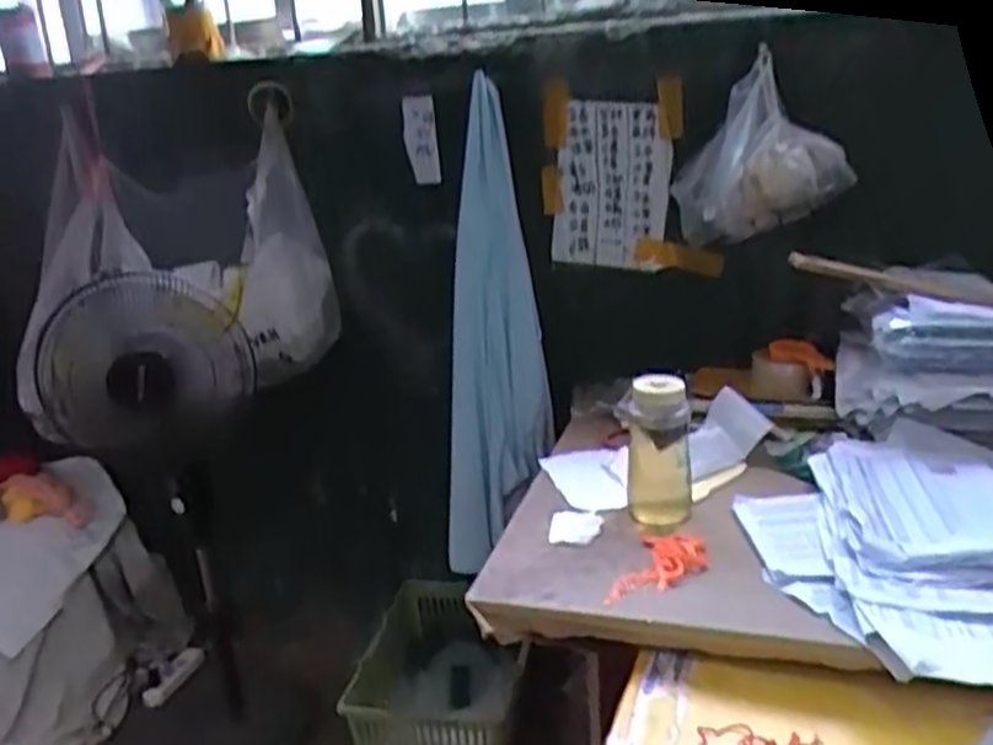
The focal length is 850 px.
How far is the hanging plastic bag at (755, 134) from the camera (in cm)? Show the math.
Opposite edges: (687, 242), (829, 138)
Actual size ≈ 30.9 cm
Size in the image = sqrt((829 - 687)^2 + (242 - 138)^2) = 176 px
Depth = focal length * actual size / size in the image = 850 * 30.9 / 176 = 149.2 cm
